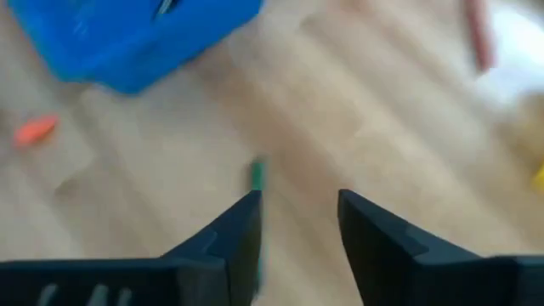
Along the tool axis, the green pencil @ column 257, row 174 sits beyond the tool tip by 76 millimetres.
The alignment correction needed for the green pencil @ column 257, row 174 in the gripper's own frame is 24 millimetres to the left and 24 millimetres down.
